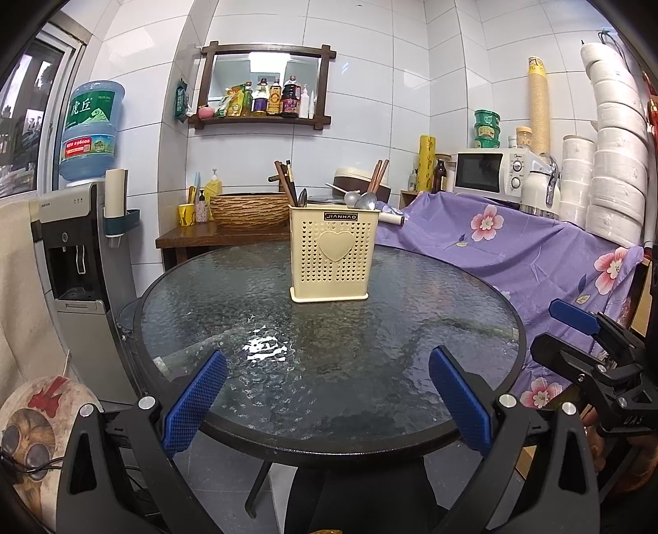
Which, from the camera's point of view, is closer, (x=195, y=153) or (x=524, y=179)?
(x=524, y=179)

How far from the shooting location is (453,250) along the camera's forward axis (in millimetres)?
884

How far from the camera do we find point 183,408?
0.069 meters

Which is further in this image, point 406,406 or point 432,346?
point 432,346

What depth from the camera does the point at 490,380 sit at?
0.240 metres

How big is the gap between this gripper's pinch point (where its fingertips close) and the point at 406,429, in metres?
0.136

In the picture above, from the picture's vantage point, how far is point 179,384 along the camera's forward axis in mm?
78

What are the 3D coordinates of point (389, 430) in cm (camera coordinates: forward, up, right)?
(18.9, -13.5, 5.4)

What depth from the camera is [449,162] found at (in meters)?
1.165

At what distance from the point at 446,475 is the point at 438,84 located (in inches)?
82.66

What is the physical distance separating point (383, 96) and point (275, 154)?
2.525ft

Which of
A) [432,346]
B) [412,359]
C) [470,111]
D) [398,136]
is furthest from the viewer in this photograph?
[398,136]

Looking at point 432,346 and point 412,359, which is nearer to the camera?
point 412,359

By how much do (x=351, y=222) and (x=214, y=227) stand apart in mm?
857

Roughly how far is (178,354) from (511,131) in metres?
1.708

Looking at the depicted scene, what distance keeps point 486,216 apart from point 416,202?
17.94 inches

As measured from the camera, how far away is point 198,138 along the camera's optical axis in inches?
42.79

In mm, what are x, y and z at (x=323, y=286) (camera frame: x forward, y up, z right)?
(417, -16, -9)

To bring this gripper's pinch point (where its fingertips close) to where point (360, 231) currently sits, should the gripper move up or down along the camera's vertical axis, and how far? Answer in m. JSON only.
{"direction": "up", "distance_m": 0.106}

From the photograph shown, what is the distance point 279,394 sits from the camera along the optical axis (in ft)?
0.742

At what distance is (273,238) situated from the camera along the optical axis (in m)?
0.934

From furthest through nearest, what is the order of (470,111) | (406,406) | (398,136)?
(398,136) → (470,111) → (406,406)

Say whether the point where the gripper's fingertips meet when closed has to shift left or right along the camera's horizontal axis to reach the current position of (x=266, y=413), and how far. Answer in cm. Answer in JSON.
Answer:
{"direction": "left", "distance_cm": 5.6}

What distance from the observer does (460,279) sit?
22.35 inches

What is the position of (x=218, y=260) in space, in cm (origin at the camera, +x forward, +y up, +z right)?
(61.2, 4.3, -28.6)

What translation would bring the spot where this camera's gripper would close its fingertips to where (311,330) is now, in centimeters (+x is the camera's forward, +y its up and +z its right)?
(21.2, -3.9, -2.3)

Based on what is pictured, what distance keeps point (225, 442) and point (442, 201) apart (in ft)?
4.117
